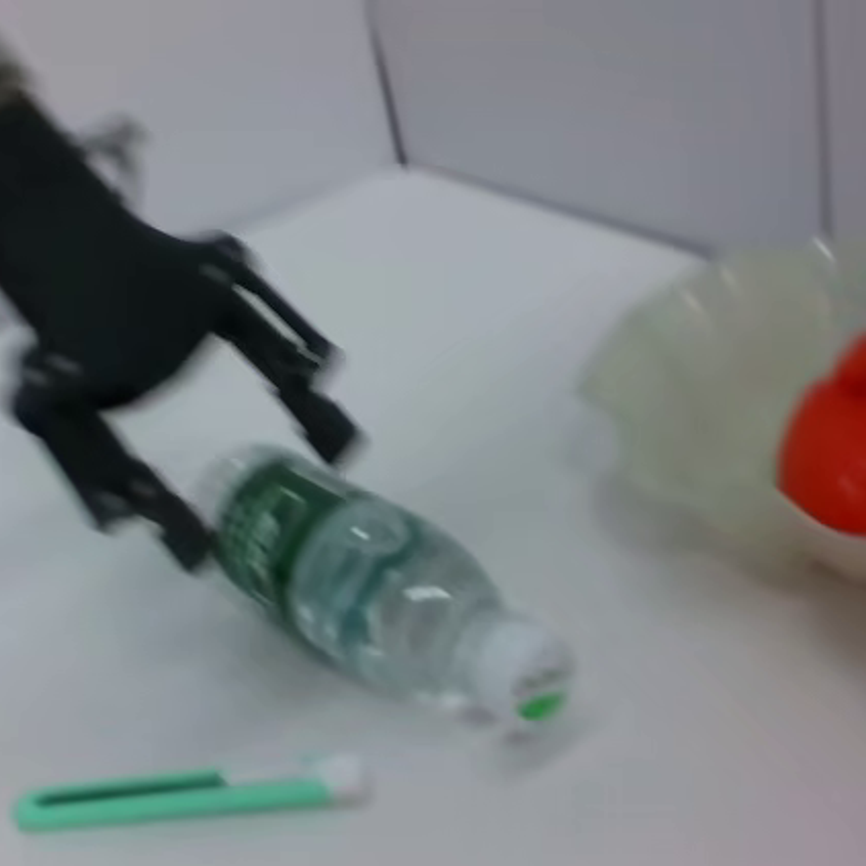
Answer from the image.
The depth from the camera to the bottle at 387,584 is 16.7 inches.
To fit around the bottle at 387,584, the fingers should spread 2.5 inches.
